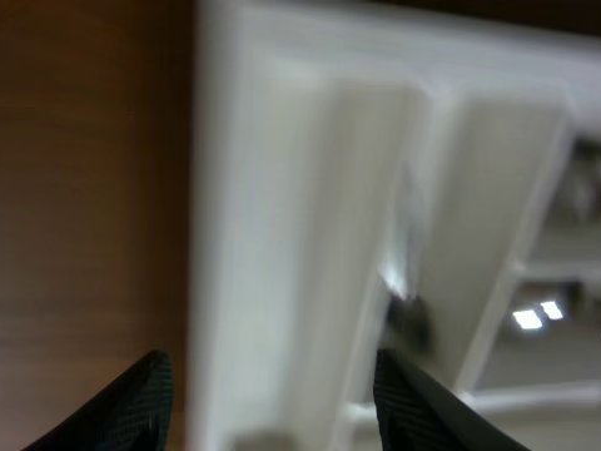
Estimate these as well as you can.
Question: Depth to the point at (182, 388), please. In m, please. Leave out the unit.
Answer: 0.275

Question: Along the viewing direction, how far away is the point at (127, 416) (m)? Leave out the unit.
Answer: 0.066

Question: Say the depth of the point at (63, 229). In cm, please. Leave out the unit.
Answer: 21.2

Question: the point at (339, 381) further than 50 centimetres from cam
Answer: No

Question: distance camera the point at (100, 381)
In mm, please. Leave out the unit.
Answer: 256

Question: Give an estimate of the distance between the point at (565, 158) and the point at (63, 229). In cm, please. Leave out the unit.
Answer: 31.2

